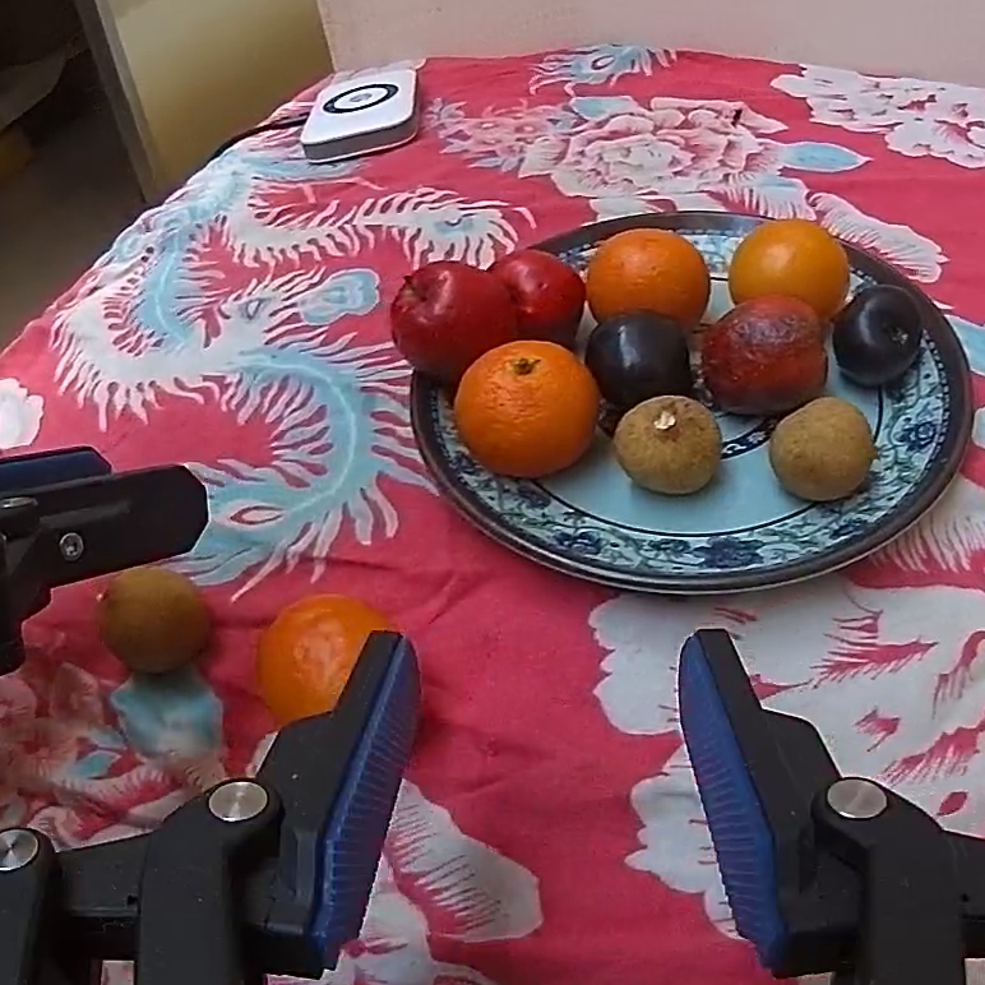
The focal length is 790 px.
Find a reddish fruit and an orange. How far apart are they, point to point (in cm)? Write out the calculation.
Reddish fruit: pixel (448, 314), depth: about 19.0 cm
Orange: pixel (526, 406), depth: about 17.7 cm
Offset across the image: about 3.1 cm
Depth offset = 19.0 - 17.7 = 1.3 cm
Distance = sqrt(offset across the image^2 + depth offset^2) = sqrt(3.1^2 + 1.3^2) = 3.4 cm
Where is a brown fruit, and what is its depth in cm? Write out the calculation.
Pixel: (767, 355)
Edge pixels: (701, 355), (826, 355)
Span in pixels = 826 - 701 = 125 px
Real span: about 3.1 cm
Depth = focal length * real span / span in pixels = 790 * 3.1 / 125 = 19.6 cm
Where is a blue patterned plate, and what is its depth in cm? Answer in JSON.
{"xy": [731, 539], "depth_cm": 17.2}
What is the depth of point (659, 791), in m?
0.137
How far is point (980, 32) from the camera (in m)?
0.344
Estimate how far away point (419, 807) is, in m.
0.140
